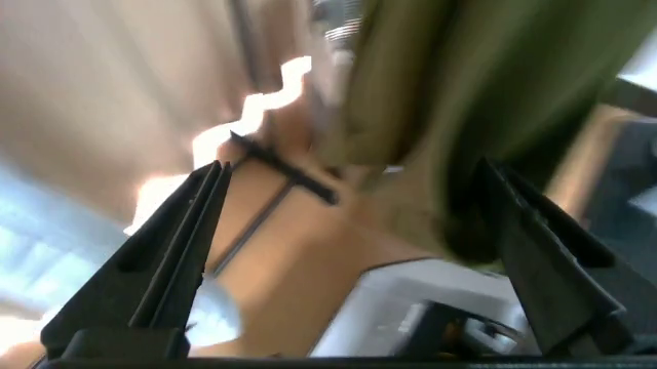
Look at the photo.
Q1. What's the z-distance of the surface at (269,345) from the camera? Give it in millimeters. No need to be exact.
A1. 727 mm

Q2. How far back from the lens is the surface at (107,99)? Give it in millimeters. No need to be exact.
A2. 619 mm

Q3. Need to know the nearer one: the surface at (288,32) or the surface at (413,279).
A3. the surface at (413,279)

Q4. the camera and the surface at (241,120) more than 2000 mm apart? (Y/N)
A4. N

Q5. Find the distance between the surface at (227,247) and the camera. Give it in millimeters. No need to be exact.
A5. 830 mm

